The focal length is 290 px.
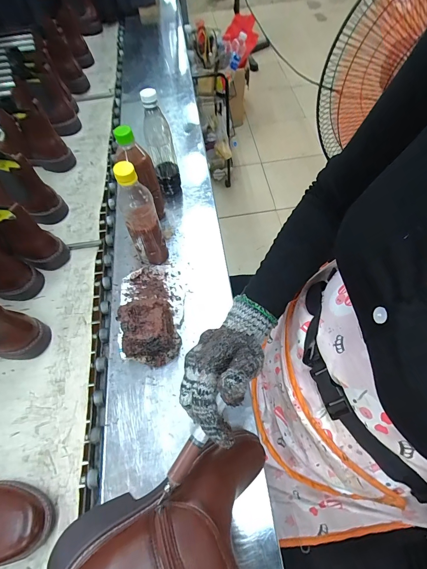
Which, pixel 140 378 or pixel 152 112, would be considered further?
pixel 152 112

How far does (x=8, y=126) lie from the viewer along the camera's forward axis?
0.724m

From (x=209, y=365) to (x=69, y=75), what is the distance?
1.072 metres

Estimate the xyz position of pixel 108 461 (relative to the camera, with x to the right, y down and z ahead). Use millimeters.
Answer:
(-153, 258, 431)

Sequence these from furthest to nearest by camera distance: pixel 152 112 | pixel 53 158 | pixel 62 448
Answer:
pixel 53 158 > pixel 152 112 > pixel 62 448

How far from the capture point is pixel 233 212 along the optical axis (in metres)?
1.595

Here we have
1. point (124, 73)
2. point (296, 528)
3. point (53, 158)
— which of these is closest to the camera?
point (296, 528)

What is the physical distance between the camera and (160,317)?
457mm

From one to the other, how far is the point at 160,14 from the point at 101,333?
1.437 metres

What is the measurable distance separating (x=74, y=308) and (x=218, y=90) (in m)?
1.136

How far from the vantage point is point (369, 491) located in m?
0.315

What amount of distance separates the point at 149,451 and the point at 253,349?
250 mm

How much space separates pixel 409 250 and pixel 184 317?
394mm

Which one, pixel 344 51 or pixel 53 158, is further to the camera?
pixel 53 158

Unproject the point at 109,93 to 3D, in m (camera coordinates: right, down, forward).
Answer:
(-0.349, -0.639, 0.982)

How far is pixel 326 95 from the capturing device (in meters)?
0.649

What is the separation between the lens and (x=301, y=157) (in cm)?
179.2

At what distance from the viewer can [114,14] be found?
4.345ft

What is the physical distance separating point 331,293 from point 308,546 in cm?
34.4

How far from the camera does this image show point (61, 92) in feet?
2.700

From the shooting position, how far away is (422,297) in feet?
0.594

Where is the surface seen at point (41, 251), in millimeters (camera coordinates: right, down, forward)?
(-345, -67, 592)
